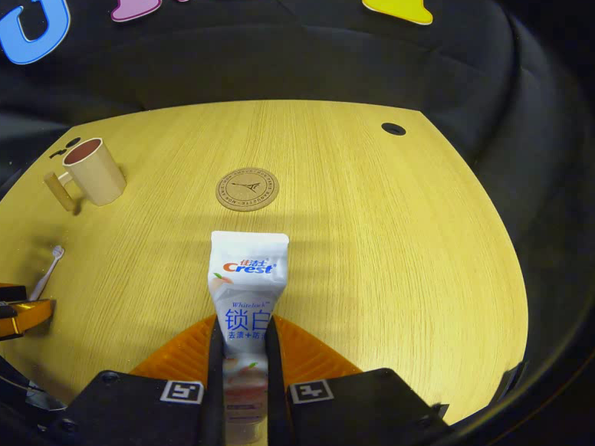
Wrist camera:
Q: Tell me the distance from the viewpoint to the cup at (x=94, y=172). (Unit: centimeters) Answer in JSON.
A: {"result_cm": 26.5}
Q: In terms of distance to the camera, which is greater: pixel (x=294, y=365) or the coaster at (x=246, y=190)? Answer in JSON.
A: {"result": "coaster at (x=246, y=190)"}
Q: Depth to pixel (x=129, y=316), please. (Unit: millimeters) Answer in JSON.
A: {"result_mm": 209}
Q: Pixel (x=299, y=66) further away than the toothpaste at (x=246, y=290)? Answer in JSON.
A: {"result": true}
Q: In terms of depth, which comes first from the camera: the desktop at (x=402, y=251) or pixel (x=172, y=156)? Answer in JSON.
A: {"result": "desktop at (x=402, y=251)"}
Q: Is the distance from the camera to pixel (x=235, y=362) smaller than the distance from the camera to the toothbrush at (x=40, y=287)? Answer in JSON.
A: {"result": true}
